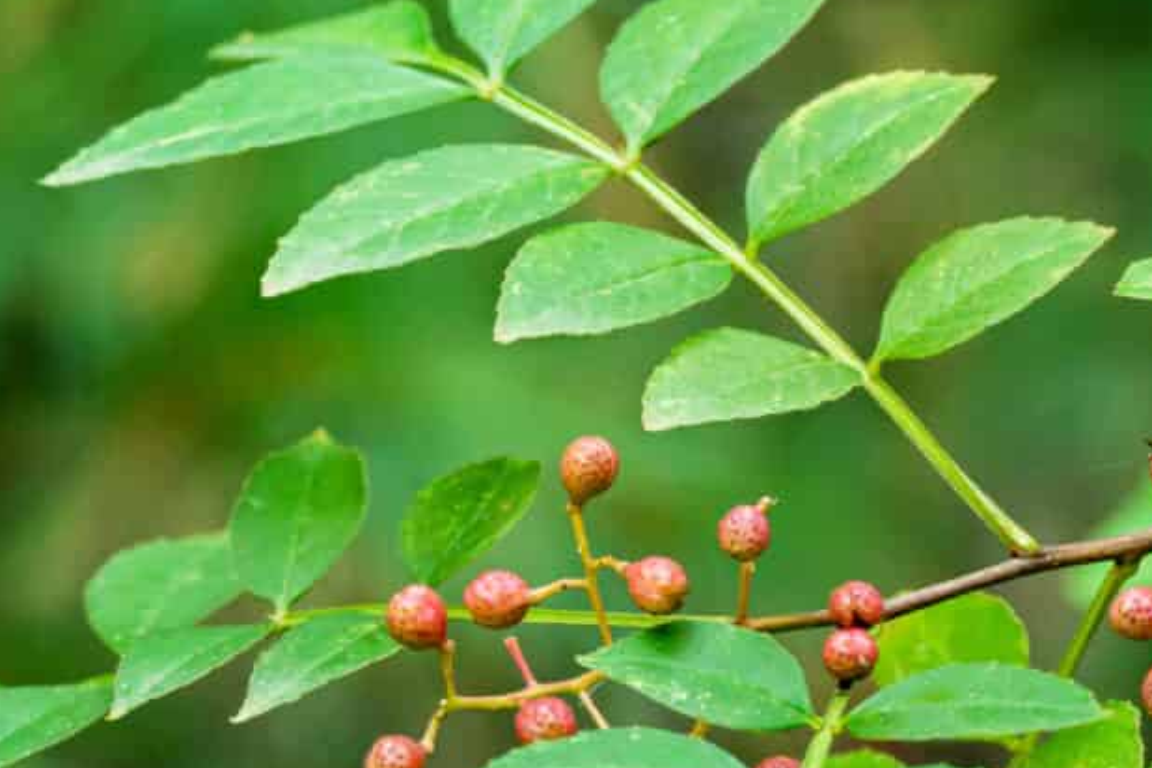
The photo places the green leaflet seen at <261, 109> at a depth of 10in.
